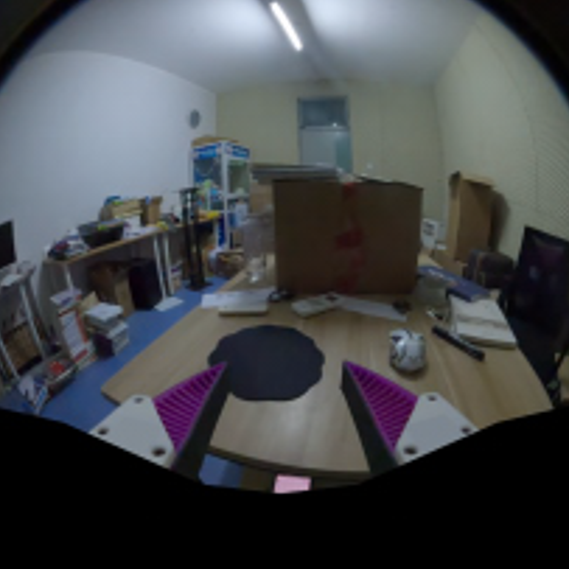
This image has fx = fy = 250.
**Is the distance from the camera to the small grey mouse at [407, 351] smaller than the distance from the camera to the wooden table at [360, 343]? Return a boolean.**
true

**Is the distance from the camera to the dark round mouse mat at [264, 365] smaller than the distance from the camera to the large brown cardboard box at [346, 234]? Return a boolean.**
true

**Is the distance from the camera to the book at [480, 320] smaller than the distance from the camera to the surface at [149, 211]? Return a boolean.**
true

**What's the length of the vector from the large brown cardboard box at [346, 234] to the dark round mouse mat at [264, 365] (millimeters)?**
403 mm

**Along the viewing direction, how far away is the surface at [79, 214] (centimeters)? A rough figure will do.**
163 cm

